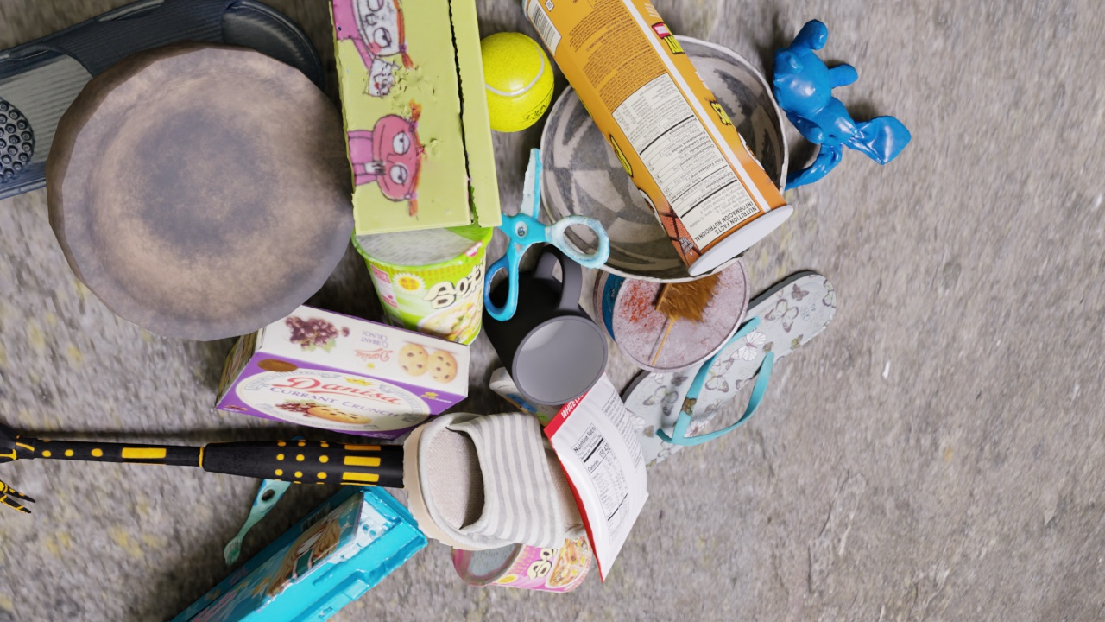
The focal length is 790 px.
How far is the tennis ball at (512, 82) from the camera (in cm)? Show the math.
Edges: (517, 32), (517, 131)
Physical span across the view ≈ 6.9 cm
Span in the image = 131 - 32 = 99 px
Distance from the camera = focal length × physical span / span in the image = 790 × 6.9 / 99 = 55.1 cm
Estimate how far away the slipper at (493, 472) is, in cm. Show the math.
Edges: (404, 485), (568, 485)
Physical span across the view ≈ 13.4 cm
Span in the image = 568 - 404 = 164 px
Distance from the camera = focal length × physical span / span in the image = 790 × 13.4 / 164 = 64.5 cm
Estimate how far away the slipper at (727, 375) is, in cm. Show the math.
Edges: (637, 432), (835, 300)
Physical span across the view ≈ 22.4 cm
Span in the image = √((835 - 637)² + (432 - 300)²) = 238 px
Distance from the camera = focal length × physical span / span in the image = 790 × 22.4 / 238 = 74.4 cm
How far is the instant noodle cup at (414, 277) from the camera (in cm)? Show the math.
Edges: (352, 239), (491, 239)
Physical span across the view ≈ 10.1 cm
Span in the image = 491 - 352 = 139 px
Distance from the camera = focal length × physical span / span in the image = 790 × 10.1 / 139 = 57.4 cm
